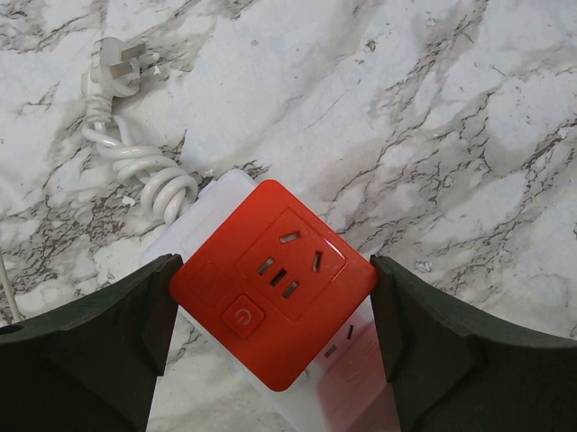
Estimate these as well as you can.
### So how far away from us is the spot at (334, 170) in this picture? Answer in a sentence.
The range from the camera to the spot at (334, 170) is 8.8 in.

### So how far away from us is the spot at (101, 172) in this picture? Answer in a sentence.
The range from the camera to the spot at (101, 172) is 9.0 in.

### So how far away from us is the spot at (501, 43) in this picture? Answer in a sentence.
The range from the camera to the spot at (501, 43) is 8.8 in.

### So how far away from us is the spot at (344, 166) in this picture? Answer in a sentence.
The range from the camera to the spot at (344, 166) is 8.8 in.

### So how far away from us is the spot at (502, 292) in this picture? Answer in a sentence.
The range from the camera to the spot at (502, 292) is 8.7 in.

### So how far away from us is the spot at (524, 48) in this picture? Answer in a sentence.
The range from the camera to the spot at (524, 48) is 8.8 in.

